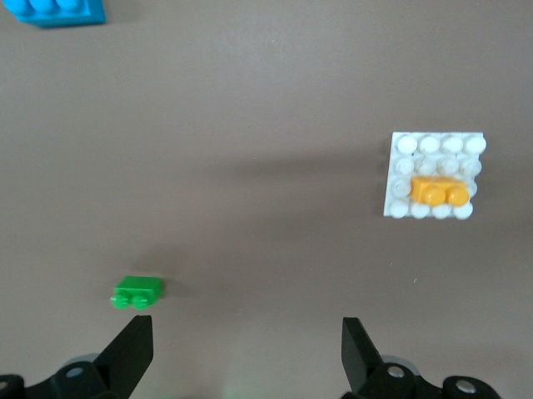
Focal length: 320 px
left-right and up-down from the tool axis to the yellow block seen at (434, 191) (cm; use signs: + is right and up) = [23, 5]
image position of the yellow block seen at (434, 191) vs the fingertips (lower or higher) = higher
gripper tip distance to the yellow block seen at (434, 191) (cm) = 36
